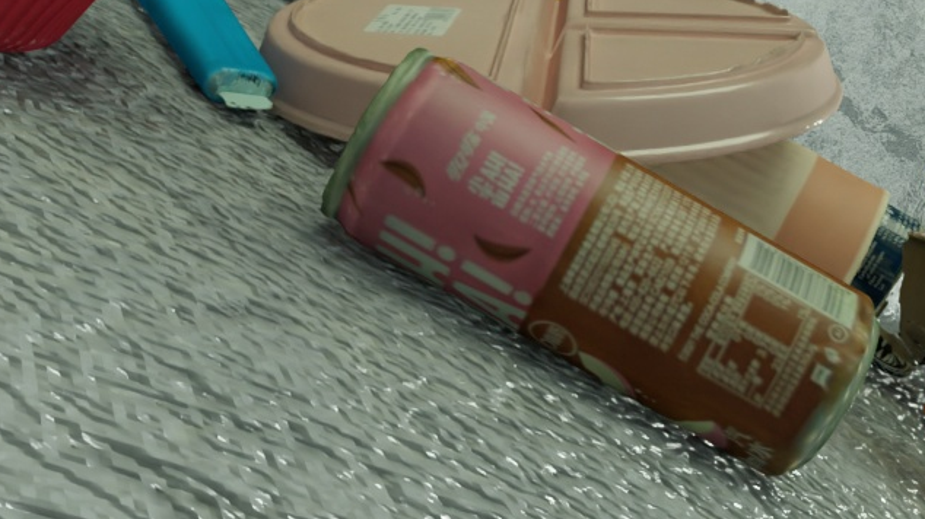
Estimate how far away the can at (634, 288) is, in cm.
36.9
